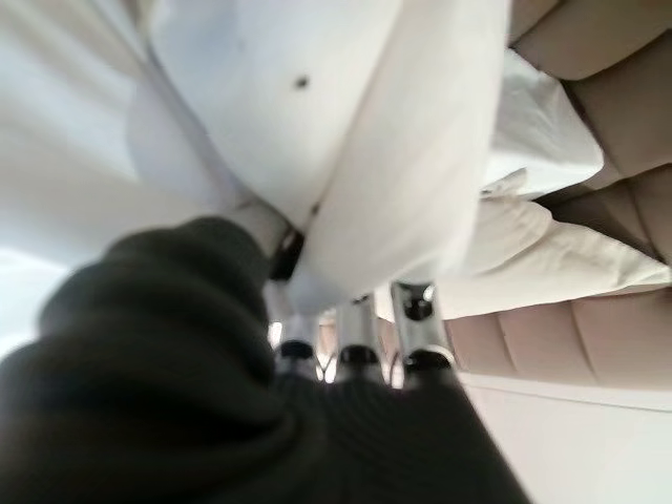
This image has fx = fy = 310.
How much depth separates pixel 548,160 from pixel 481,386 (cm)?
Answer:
59.9 centimetres
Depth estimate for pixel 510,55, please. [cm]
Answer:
41.2 centimetres
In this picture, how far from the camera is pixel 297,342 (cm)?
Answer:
10.5 centimetres
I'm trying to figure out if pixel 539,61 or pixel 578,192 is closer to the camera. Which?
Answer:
pixel 539,61
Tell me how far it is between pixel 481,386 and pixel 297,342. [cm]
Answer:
116.8 centimetres
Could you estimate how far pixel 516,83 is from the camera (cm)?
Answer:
41.5 centimetres
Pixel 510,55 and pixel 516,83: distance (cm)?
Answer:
3.8 centimetres
